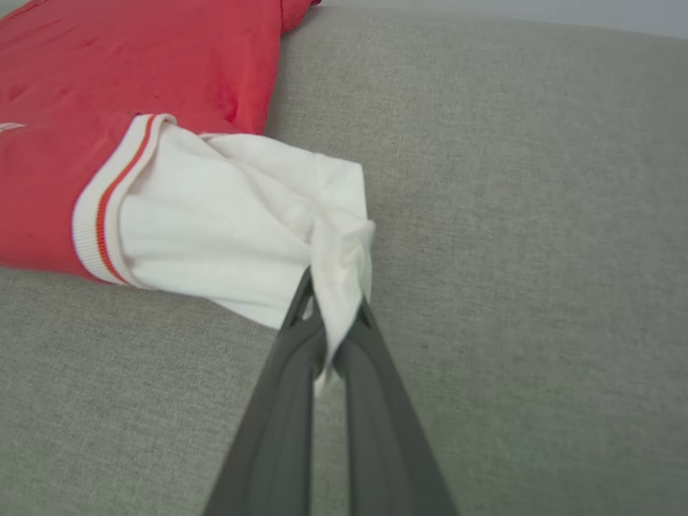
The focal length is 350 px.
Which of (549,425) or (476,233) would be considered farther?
(476,233)

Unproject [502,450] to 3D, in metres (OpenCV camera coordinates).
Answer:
(0.063, 0.077, 0.141)

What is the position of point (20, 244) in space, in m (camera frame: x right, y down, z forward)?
(-0.133, -0.005, 0.133)

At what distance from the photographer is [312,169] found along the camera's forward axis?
12.9 centimetres

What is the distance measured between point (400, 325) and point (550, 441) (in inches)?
2.91

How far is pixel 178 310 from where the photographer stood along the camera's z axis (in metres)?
0.162

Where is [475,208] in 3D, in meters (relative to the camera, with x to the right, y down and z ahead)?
(0.068, -0.026, 0.185)

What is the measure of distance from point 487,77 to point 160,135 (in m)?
0.208

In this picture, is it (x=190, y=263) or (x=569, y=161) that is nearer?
(x=190, y=263)

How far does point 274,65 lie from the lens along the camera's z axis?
226mm

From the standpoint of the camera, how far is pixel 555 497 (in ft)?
0.441

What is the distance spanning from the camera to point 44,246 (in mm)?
130

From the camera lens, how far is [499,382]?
15.1cm

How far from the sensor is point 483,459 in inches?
5.49

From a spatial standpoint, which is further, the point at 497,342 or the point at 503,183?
the point at 503,183

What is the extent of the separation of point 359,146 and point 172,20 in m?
0.196

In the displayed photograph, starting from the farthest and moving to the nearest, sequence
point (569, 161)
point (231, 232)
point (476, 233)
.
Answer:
point (569, 161)
point (476, 233)
point (231, 232)

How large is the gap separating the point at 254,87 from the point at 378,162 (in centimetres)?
9.3

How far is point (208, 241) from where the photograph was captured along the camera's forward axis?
11.7 centimetres

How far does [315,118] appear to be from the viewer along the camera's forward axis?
0.212m

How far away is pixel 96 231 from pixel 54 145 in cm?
5.6

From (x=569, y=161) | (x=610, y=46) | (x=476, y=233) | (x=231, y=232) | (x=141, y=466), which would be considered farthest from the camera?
(x=610, y=46)
